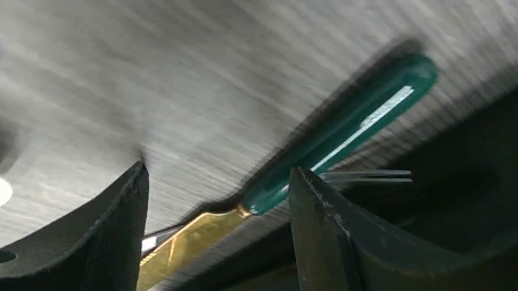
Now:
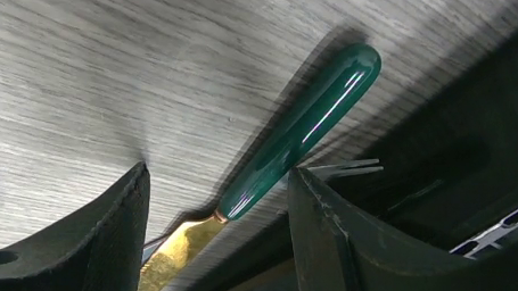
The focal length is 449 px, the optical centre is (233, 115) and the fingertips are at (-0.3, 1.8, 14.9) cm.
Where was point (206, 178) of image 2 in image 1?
[237, 169]
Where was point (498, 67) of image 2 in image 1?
out of view
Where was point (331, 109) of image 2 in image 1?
[380, 116]
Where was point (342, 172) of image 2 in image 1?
[366, 180]
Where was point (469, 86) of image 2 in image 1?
[501, 113]
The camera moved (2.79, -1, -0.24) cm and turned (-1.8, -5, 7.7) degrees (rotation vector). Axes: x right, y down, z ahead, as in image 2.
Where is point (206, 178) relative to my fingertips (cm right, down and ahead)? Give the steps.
Match in image 1: (237, 169)
Lens distortion: small
Corrected for the turn = (237, 169) rotated by (1.8, 5, -7.7) degrees = (282, 151)
Disparity in x = 282 - 206 = 76 px
Pixels from centre = 282 - 233 = 49 px
Depth = (focal length × move right - pixels from centre × move ahead) / disparity = (449 × 2.79 - 49 × (-0.24)) / 76 = (1252.71 - (-11.76)) / 76 = 1264.47 / 76 = 16.6 cm
Right of the camera = (x - centre x) × depth / focal length = (206 - 233) × 16.6 / 449 = -1.0 cm
Down from the camera = (y - centre y) × depth / focal length = (178 - 115) × 16.6 / 449 = 2.3 cm
Offset = (right, down, depth) - fingertips = (-1.0, 2.3, 16.6) - (-0.3, 1.8, 14.9) = (-0.7, 0.5, 1.7) cm
Would the fingertips close on that exact spot? maybe
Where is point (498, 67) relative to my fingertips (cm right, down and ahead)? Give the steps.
Match in image 1: out of view, so can't triangulate
Depth by eye ≈ 14.9 cm
Right of the camera = (x - centre x) × depth / focal length = (498 - 233) × 14.9 / 449 = 8.8 cm
Down from the camera = (y - centre y) × depth / focal length = (67 - 115) × 14.9 / 449 = -1.6 cm
Offset = (right, down, depth) - fingertips = (8.8, -1.6, 14.9) - (-0.3, 1.8, 14.9) = (9.1, -3.4, 0.0) cm
Would the fingertips close on that exact spot? no
